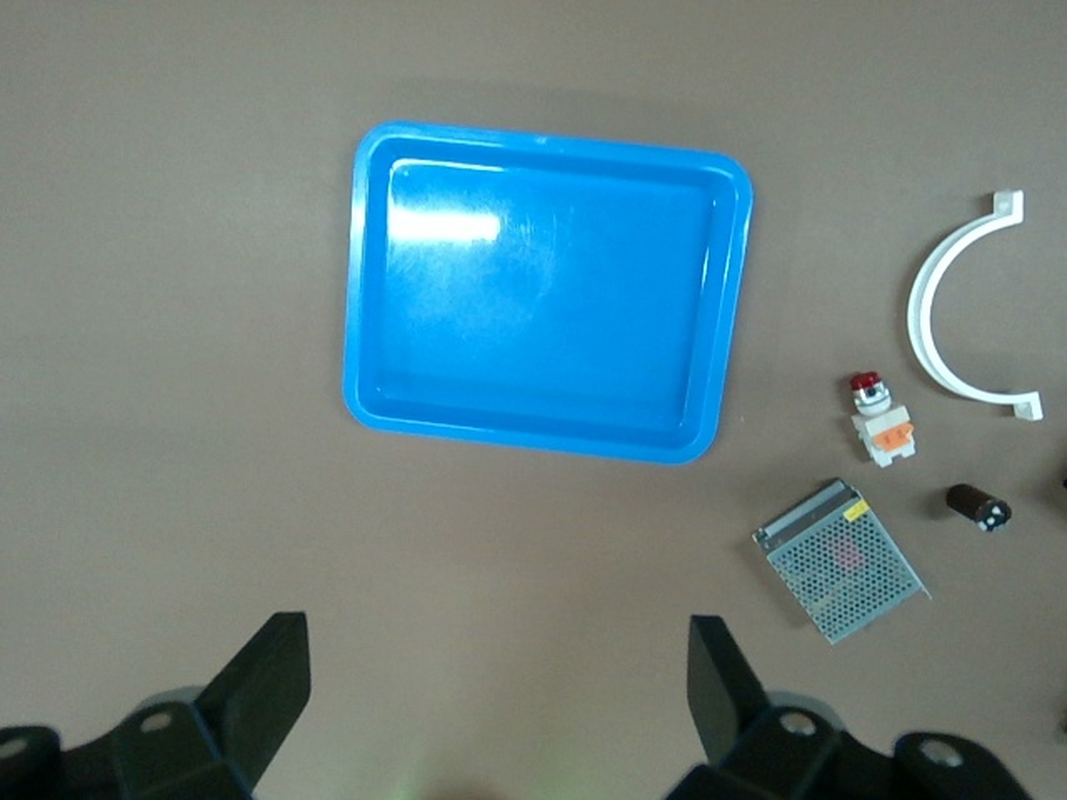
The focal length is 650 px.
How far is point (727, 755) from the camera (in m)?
0.094
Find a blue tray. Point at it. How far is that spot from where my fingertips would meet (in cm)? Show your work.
Where the fingertips would meet: at (498, 651), depth ≈ 16.4 cm
Blue tray: at (546, 282), depth ≈ 57.6 cm
Ahead = object depth − fingertip depth = 57.6 − 16.4 = 41.2 cm
Right of the fingertips ≈ 1.7 cm
Down from the fingertips ≈ -17.3 cm
Distance = √(ahead² + right² + down²) = √(41.2² + 1.7² + (-17.3)²) = 44.7 cm
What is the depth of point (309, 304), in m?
0.590
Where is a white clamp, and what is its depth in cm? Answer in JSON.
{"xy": [1006, 215], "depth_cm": 53.0}
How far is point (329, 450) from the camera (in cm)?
61.6
